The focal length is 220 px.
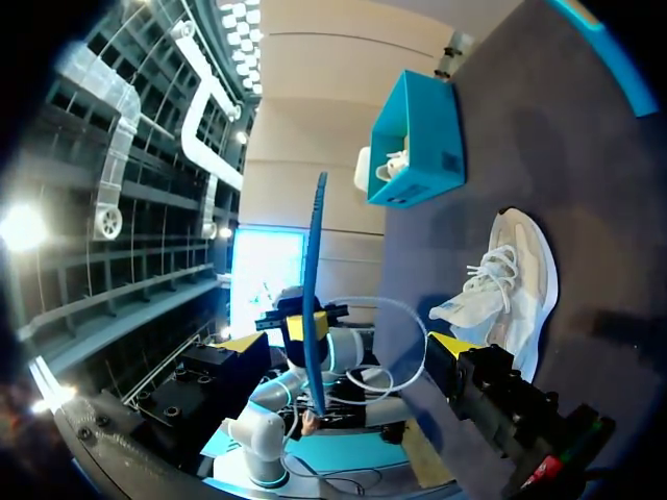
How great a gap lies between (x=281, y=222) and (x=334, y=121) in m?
1.189

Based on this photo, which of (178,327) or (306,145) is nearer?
(306,145)

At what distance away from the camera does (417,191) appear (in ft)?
1.739

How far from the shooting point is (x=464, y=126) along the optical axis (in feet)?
1.289

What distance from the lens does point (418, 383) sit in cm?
52.8

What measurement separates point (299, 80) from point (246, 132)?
4521 mm

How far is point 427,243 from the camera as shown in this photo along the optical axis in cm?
58.3

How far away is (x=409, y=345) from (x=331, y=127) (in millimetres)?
2129

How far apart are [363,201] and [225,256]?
5.324m

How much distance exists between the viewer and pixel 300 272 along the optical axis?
6.223 feet

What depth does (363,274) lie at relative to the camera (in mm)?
2218

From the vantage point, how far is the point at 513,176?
273 mm

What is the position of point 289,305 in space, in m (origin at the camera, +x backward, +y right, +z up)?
(-0.308, -0.087, -0.072)

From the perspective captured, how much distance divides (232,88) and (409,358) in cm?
708.1

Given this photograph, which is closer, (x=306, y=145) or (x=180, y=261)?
(x=306, y=145)

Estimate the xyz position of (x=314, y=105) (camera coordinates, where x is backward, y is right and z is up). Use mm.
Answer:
(-1934, -366, 1616)

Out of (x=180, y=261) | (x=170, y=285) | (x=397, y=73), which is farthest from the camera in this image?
(x=180, y=261)

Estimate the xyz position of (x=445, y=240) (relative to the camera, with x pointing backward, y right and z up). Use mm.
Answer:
(-496, 236, 39)

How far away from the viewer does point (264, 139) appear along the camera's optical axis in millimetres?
1892

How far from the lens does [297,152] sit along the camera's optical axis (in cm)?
196.2

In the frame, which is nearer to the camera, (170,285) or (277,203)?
(277,203)

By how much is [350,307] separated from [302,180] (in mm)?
1393

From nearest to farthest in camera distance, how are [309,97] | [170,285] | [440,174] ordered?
[440,174] < [309,97] < [170,285]
